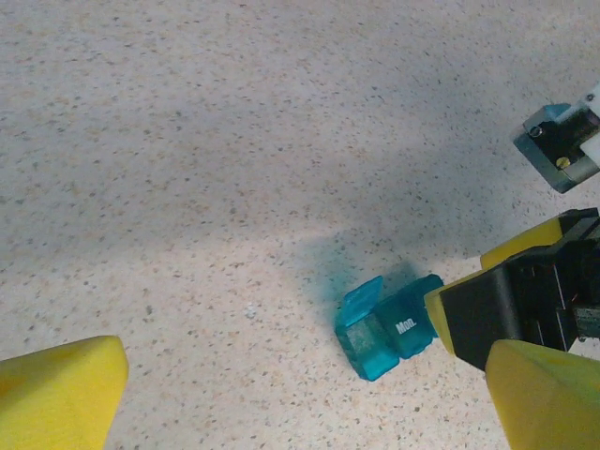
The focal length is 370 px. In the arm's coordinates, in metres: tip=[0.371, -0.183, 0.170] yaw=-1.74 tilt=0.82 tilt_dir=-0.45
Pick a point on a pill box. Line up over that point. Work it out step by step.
Pill box: pixel (392, 327)
Where the gripper would land: (236, 347)
Error right in the picture ≈ 0.100 m
Error up in the picture ≈ 0.013 m
Picture right, in the arm's axes = (cos(yaw), sin(yaw)) = (cos(-1.74), sin(-1.74)) = (-0.168, -0.986)
Picture up, in the arm's axes = (-sin(yaw), cos(yaw)) = (0.986, -0.168)
Move = error right * picture right + error up * picture up = 0.100 * (-0.168, -0.986) + 0.013 * (0.986, -0.168) = (-0.004, -0.101) m
Target = tip + move = (0.371, -0.183) + (-0.004, -0.101) = (0.367, -0.284) m
Length of the move = sqrt((-0.004)^2 + (-0.101)^2) = 0.101 m
Lined up before moving (within 0.02 m)? 0.101 >= 0.02, so no
